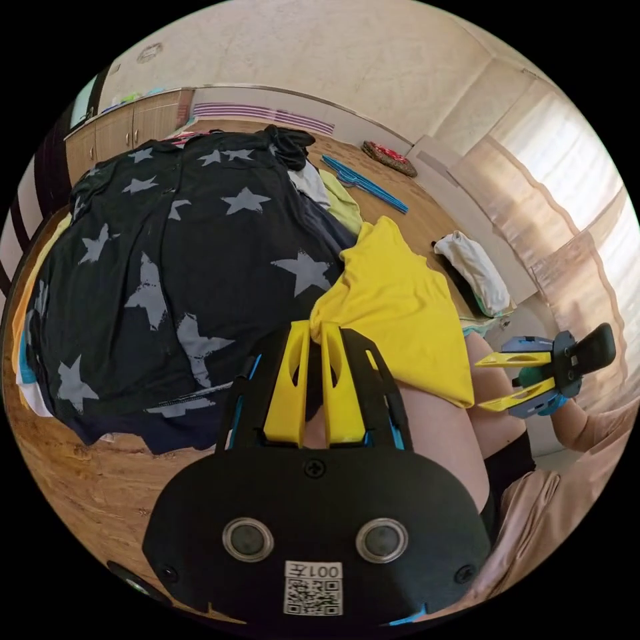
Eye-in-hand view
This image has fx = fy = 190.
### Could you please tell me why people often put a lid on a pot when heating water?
A lid keeps heat and steam in, so the water boils sooner.

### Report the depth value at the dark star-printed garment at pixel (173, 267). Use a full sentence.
Relative to the camera, the dark star-printed garment at pixel (173, 267) sits at a depth of 15.9 cm.

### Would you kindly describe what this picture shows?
A fisheye view shows a gripper holding yellow fabric beside a pile of clothes, with a second gripper, a person's bare legs and a curtained window to the right.

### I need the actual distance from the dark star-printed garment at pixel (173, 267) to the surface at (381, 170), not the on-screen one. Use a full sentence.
Going straight from the dark star-printed garment at pixel (173, 267) to the surface at (381, 170) covers 169.8 cm.

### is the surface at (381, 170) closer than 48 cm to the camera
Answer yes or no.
No

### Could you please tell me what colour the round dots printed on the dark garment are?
They're grey stars, not dots.

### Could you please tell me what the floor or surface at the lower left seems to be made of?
Wood, or something wood-look

